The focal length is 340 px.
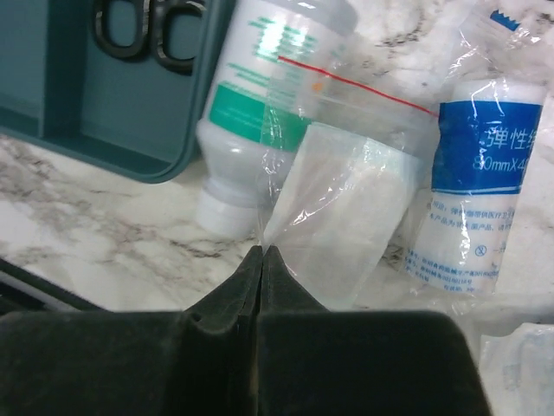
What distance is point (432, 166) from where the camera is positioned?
0.143m

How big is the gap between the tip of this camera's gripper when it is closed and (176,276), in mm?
77

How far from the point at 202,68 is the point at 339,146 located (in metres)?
0.064

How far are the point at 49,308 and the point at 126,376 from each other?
257 millimetres

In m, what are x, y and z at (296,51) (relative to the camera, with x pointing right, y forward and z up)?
(0.006, 0.113, 0.053)

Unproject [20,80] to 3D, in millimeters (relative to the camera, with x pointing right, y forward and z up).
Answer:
(-141, 183, 71)

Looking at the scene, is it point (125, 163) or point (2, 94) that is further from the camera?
point (2, 94)

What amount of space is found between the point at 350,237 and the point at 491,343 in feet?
0.317

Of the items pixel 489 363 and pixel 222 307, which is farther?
pixel 489 363

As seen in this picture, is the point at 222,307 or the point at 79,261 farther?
the point at 79,261

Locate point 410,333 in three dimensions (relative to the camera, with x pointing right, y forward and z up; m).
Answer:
(0.013, 0.033, -0.012)

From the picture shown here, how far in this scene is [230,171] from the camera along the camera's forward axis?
0.133m

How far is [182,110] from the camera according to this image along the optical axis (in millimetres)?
169

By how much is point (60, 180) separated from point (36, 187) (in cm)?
1.9

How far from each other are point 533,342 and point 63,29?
0.263 m

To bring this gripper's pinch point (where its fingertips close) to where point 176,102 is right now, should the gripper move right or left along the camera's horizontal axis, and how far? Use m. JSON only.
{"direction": "left", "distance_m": 0.045}

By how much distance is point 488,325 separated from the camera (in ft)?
0.553

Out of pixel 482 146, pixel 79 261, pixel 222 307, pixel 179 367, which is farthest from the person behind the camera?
pixel 79 261

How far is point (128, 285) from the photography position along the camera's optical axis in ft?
0.685

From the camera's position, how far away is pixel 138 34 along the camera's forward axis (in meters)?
0.160

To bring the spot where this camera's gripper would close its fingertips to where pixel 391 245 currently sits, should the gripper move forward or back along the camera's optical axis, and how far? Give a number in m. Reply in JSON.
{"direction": "forward", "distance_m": 0.019}

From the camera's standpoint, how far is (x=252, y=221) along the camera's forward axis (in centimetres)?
14.7

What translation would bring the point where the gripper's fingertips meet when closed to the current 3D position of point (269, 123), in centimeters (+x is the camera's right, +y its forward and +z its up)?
(0.3, -2.8, 5.0)

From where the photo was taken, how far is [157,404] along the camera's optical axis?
0.097 ft

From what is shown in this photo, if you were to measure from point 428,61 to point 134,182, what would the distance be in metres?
0.158

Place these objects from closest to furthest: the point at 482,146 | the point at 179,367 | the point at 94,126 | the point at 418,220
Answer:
the point at 179,367, the point at 482,146, the point at 418,220, the point at 94,126

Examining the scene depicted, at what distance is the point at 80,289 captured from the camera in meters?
0.218
